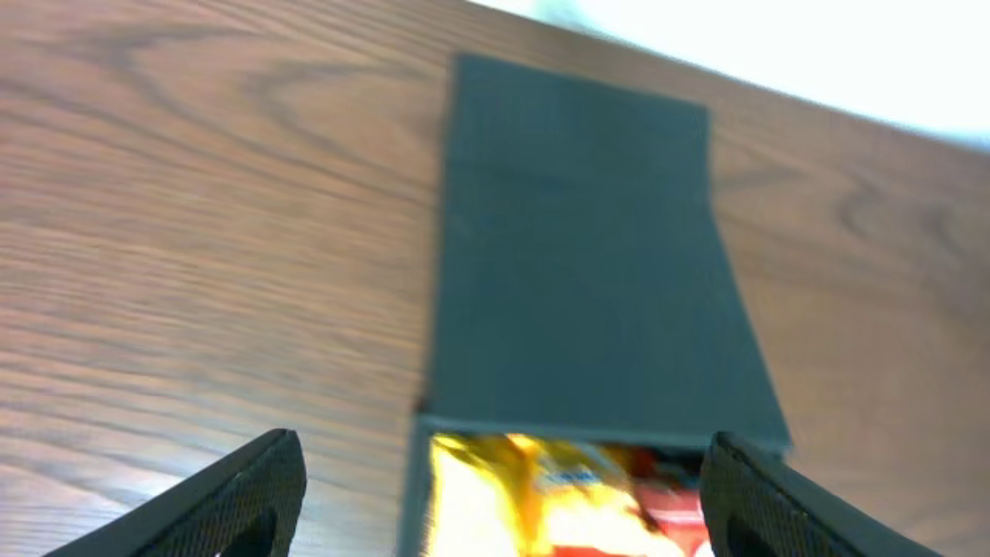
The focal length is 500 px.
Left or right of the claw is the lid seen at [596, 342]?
Pretty sure it's right.
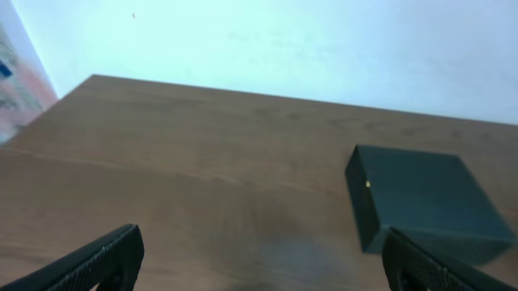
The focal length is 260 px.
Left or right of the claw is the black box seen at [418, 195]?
Pretty sure it's right.
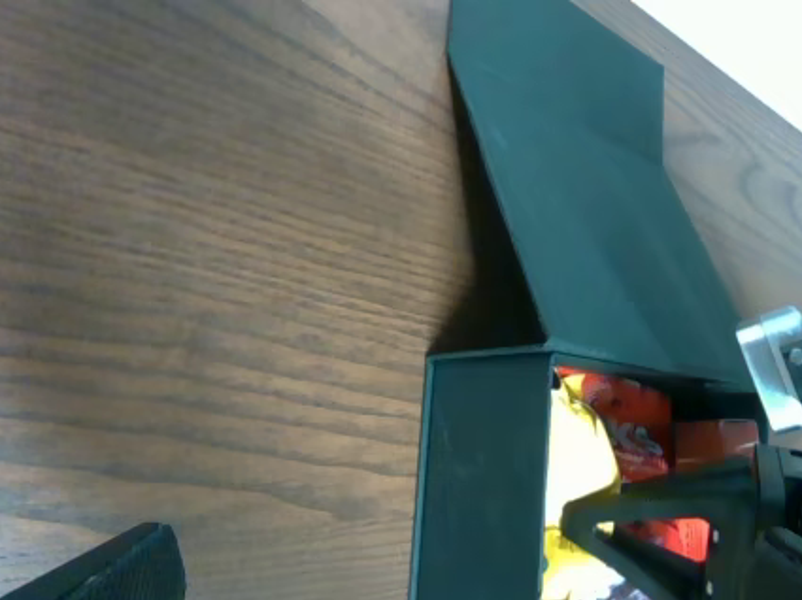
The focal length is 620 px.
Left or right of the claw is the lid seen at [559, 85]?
Pretty sure it's right.
